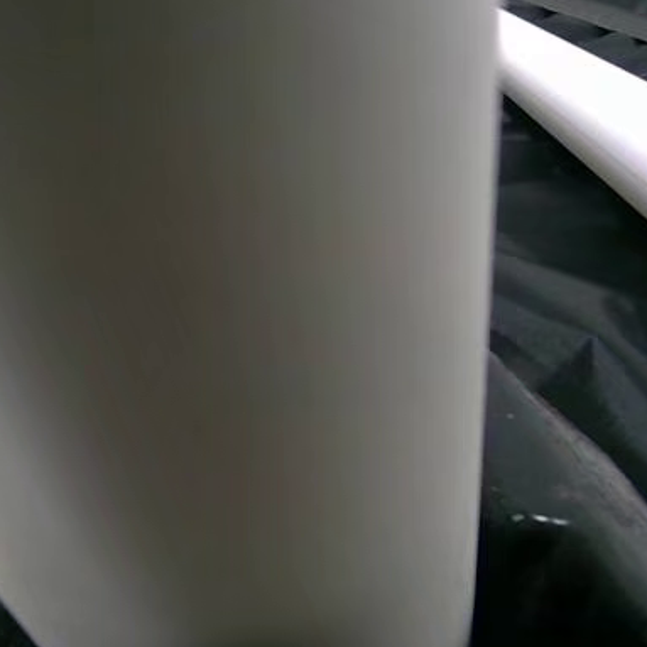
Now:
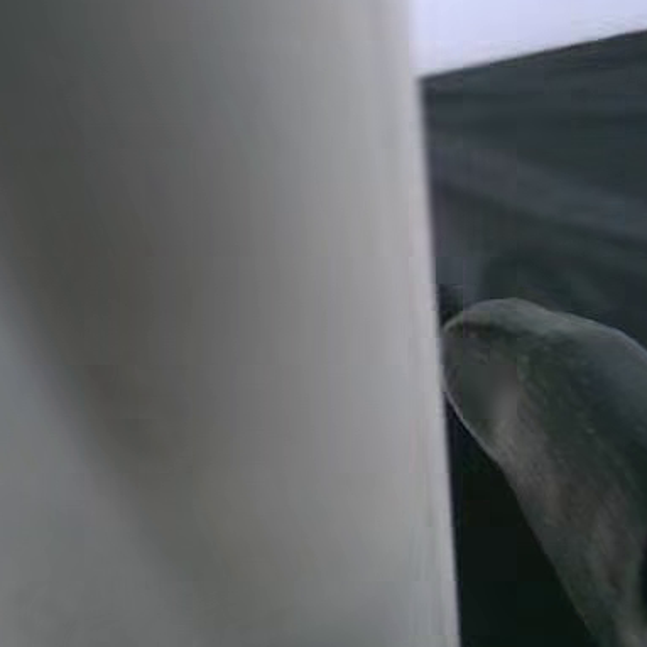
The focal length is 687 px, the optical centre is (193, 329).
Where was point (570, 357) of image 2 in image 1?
on the gripper
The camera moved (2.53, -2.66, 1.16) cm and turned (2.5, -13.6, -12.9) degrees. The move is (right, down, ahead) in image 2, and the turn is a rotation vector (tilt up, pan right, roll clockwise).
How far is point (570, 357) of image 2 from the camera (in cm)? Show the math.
In image 1: it moves with the camera, so can't triangulate
Estimated depth ~ 7.3 cm
